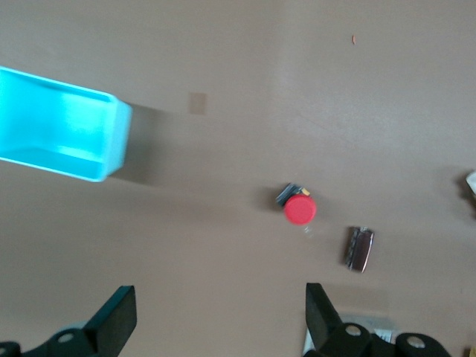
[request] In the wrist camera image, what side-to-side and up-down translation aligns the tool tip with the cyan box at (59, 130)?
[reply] Along its own axes, the gripper should go toward the cyan box at (59, 130) by 25.4 centimetres to the left and 11.4 centimetres up.
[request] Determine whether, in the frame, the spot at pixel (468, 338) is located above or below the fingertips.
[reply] In the frame, the spot at pixel (468, 338) is below the fingertips.
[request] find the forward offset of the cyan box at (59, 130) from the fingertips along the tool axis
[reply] In the pointing direction, the distance still to close between the jaws and the cyan box at (59, 130) is 26.4 centimetres.
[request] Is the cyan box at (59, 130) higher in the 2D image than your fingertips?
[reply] Yes.
